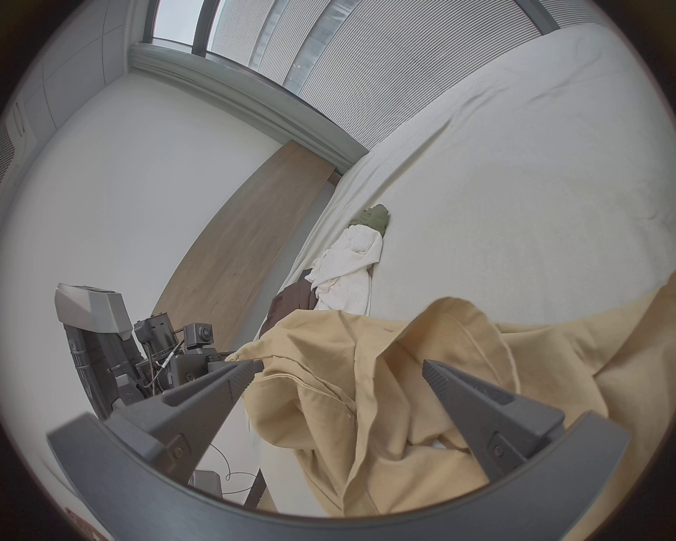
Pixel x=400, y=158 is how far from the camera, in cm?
50.3
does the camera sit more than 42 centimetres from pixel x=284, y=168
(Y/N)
Y
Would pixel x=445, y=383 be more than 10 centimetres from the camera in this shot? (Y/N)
N
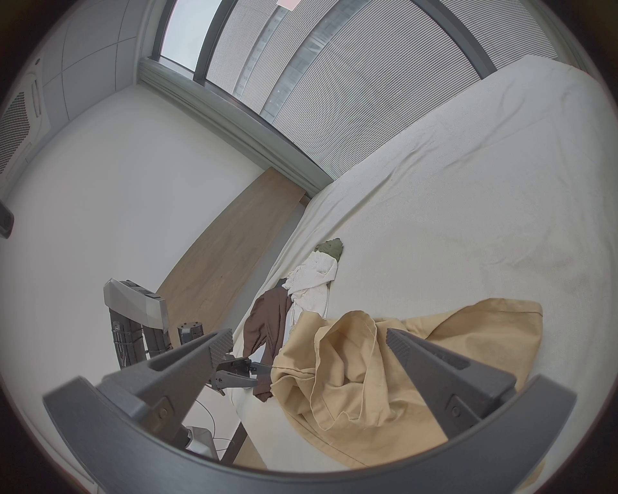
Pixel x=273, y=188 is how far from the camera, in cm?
128.4
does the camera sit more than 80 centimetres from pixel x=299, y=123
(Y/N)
Y
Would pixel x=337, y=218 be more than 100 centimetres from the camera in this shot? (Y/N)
N
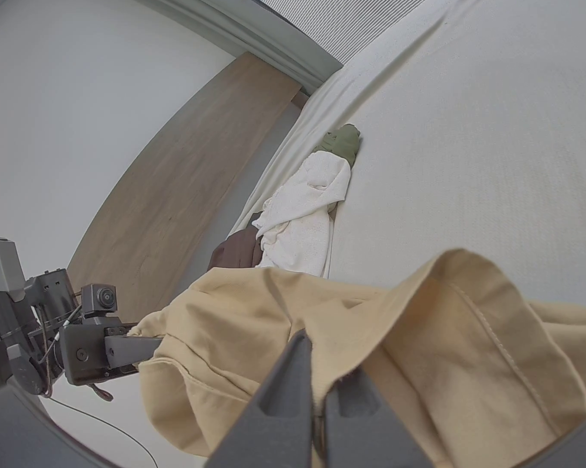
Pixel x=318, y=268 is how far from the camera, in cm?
23.6
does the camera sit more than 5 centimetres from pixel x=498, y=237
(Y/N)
Y
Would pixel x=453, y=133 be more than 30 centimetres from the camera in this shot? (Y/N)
N
